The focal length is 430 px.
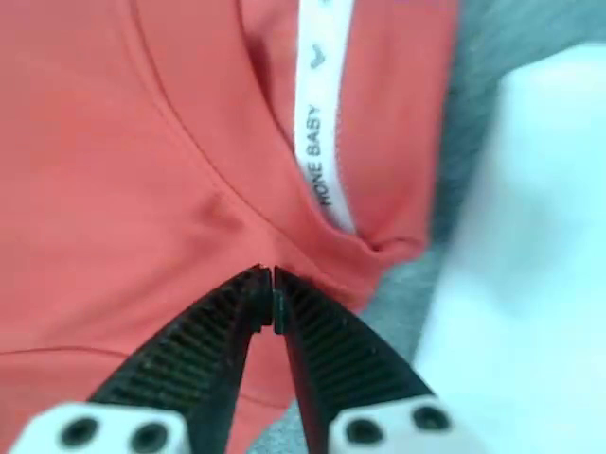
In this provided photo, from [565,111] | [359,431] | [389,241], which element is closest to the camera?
[359,431]

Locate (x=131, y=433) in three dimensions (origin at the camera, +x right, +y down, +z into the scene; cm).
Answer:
(-2.8, 3.5, 7.2)

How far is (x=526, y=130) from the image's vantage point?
100mm

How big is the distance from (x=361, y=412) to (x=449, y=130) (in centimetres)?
7.5

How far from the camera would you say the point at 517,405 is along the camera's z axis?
14.1 cm

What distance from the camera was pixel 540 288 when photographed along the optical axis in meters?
0.12

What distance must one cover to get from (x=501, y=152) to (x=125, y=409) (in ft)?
0.32

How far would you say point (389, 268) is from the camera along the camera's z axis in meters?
0.14

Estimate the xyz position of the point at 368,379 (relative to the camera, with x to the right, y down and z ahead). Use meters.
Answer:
(0.015, 0.033, 0.090)

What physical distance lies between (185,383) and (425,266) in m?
0.08

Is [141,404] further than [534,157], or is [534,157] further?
[534,157]

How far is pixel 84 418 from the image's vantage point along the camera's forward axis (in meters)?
0.07

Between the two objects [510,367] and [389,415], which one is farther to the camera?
[510,367]

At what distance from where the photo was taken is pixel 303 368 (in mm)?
94

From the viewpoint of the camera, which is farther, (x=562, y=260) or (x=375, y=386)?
(x=562, y=260)

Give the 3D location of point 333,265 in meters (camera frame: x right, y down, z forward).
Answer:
(0.011, 0.014, 0.133)

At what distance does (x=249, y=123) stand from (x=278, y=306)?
0.177 feet

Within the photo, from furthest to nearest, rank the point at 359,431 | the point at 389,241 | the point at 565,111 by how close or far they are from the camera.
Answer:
the point at 389,241
the point at 565,111
the point at 359,431

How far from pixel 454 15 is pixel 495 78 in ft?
0.06

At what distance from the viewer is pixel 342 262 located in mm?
132

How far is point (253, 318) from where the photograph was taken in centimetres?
12.0

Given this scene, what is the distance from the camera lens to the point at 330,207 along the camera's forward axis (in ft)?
0.41

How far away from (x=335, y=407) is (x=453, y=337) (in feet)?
0.21
